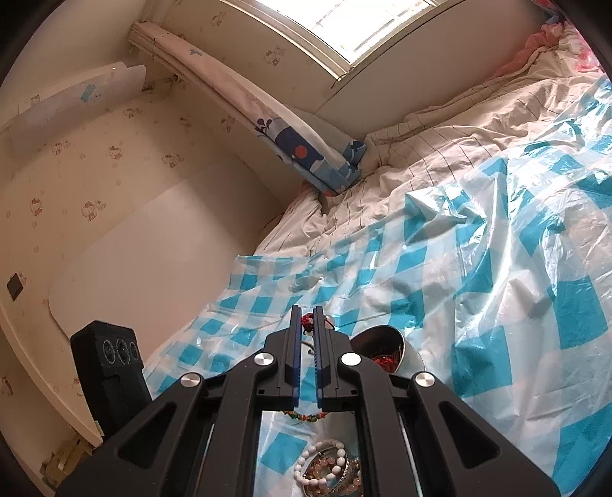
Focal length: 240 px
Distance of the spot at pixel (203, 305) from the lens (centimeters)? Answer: 93.0 cm
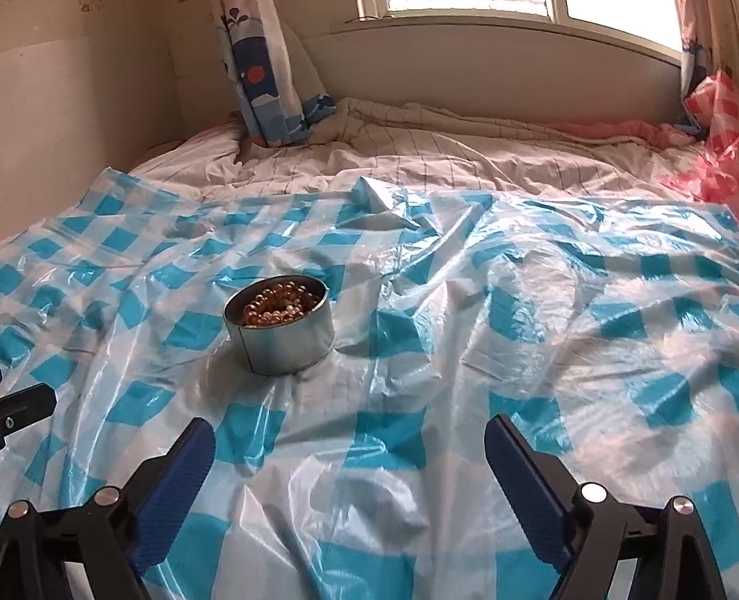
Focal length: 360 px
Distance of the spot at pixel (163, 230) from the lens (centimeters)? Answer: 60.7 cm
